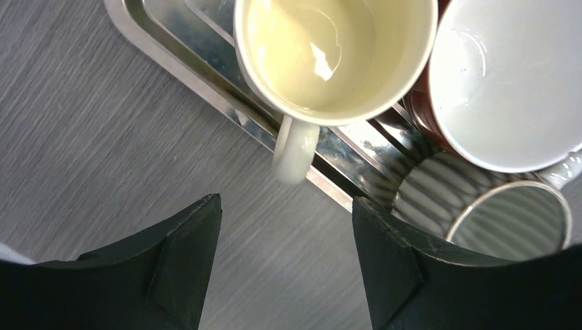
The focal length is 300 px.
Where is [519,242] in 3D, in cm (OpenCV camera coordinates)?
(15.9, 5.2, 20.5)

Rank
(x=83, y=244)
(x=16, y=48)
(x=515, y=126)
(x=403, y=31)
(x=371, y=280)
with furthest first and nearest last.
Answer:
1. (x=83, y=244)
2. (x=16, y=48)
3. (x=515, y=126)
4. (x=403, y=31)
5. (x=371, y=280)

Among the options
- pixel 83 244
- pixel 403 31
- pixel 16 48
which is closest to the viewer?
pixel 403 31

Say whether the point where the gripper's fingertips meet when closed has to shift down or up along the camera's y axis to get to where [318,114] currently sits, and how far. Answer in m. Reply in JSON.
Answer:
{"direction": "up", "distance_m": 0.044}

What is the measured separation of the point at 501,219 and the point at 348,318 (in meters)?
0.160

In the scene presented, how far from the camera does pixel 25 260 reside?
0.239 meters

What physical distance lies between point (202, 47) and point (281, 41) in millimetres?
54

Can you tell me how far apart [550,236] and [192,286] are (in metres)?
0.218

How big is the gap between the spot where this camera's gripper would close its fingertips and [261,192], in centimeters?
9.3

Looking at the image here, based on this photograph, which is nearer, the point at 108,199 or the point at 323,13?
the point at 323,13

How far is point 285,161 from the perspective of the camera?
158 millimetres

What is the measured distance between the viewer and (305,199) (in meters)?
0.245

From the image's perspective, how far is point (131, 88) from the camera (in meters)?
0.210

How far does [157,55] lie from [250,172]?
0.345 ft

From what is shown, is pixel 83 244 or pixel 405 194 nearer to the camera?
pixel 405 194

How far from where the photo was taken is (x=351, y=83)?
208 millimetres

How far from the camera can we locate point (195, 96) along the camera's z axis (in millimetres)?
215

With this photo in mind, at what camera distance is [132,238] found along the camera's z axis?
0.299 feet

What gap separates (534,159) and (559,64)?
60 millimetres

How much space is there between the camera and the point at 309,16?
0.200 m

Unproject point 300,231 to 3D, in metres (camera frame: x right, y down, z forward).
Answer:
(0.008, 0.055, 0.253)

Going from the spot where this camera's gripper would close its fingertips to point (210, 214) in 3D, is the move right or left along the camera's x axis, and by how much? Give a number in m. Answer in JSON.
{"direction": "left", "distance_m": 0.033}

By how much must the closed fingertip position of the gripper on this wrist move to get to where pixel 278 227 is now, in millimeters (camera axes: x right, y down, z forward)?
(-7, 33, 101)

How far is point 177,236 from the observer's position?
9.3cm

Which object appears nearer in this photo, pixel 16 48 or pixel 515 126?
pixel 515 126

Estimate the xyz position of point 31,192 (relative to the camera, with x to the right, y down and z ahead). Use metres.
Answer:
(-0.199, 0.019, 0.225)

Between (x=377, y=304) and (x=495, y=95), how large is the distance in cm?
17.6
